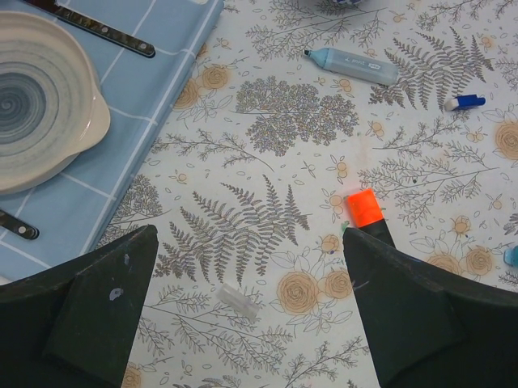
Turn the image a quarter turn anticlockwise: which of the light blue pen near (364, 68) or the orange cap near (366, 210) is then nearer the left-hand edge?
the light blue pen
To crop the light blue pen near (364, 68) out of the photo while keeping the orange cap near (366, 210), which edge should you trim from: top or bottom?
top
